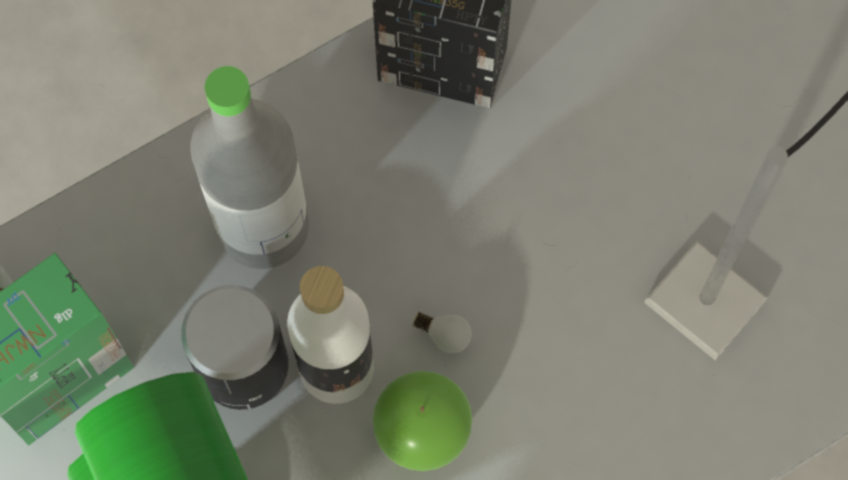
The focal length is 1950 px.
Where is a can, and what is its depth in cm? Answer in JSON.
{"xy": [236, 346], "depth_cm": 146.2}
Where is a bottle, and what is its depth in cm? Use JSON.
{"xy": [331, 337], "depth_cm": 140.6}
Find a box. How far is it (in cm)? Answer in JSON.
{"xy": [442, 46], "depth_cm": 153.9}
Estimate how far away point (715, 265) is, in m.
1.483
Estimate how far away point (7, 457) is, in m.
1.549
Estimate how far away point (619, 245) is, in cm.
160.1
